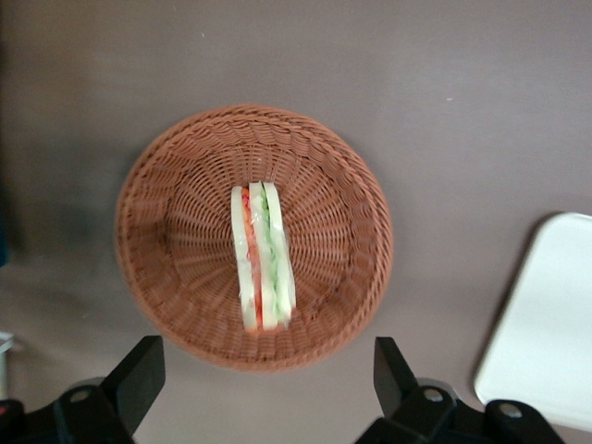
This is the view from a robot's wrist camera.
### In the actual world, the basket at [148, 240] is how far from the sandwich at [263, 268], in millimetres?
159 mm

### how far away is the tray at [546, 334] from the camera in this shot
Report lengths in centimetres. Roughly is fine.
44 cm

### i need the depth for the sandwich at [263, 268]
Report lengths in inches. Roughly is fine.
13 in

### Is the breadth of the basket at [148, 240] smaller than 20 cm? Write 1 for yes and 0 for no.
0

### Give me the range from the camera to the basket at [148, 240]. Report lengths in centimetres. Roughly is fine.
41 cm

